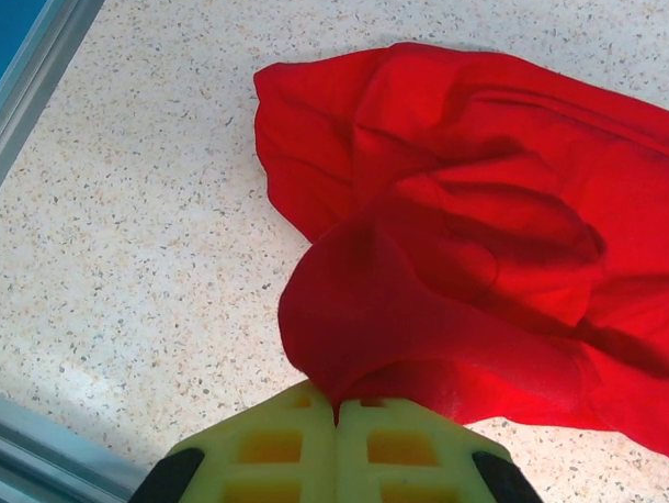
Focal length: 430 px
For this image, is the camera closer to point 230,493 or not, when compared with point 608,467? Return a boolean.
True
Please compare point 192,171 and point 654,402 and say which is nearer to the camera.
Point 654,402 is nearer.
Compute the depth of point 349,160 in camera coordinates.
Roughly 27.7cm from the viewpoint.
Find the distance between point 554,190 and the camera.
Its depth is about 26.0cm.
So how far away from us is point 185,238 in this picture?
Looks like 28.7cm.
